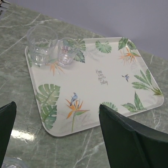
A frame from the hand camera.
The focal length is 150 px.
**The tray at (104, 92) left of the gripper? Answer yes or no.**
No.

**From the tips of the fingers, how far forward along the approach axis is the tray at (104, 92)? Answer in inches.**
8.4

